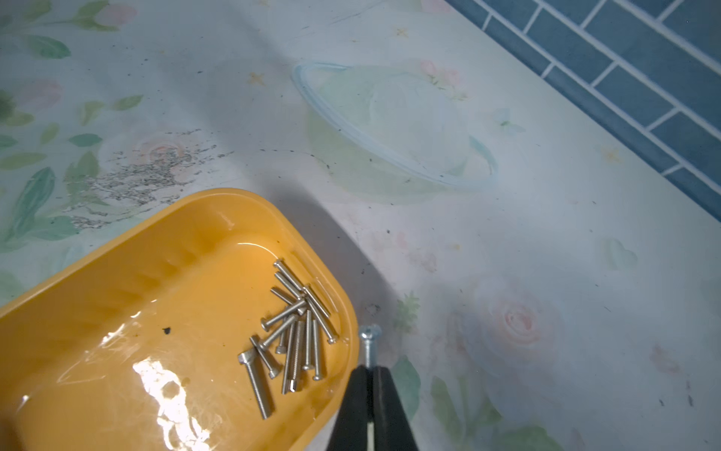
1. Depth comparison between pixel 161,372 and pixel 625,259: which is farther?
It's pixel 625,259.
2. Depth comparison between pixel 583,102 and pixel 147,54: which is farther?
It's pixel 583,102.
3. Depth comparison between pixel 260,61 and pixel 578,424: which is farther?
It's pixel 260,61.
